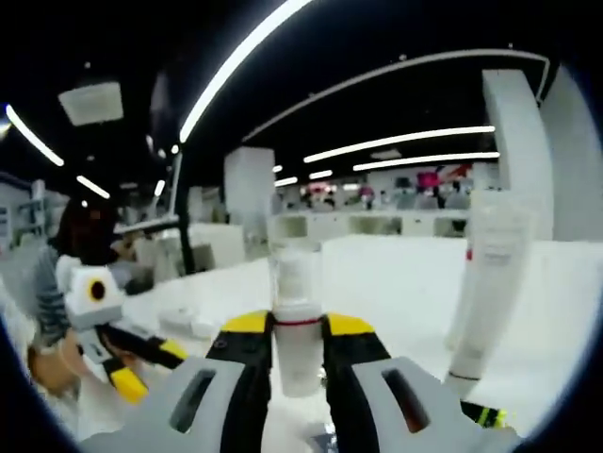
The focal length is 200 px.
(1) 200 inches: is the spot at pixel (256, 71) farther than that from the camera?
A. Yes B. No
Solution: B
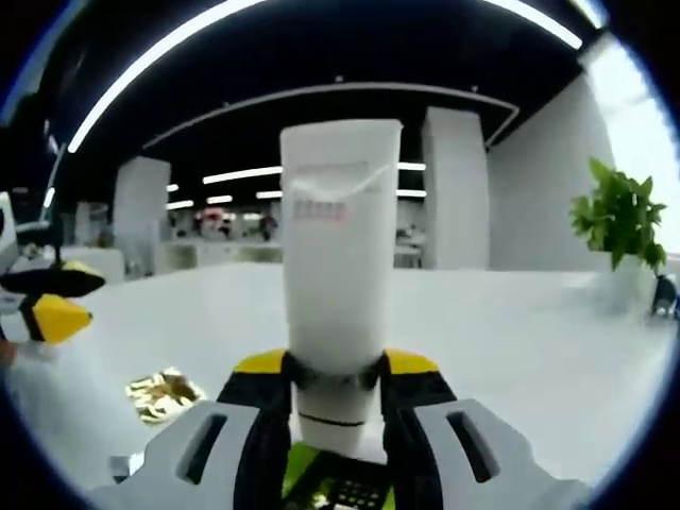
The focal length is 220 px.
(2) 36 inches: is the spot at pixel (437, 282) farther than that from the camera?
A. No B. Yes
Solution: A
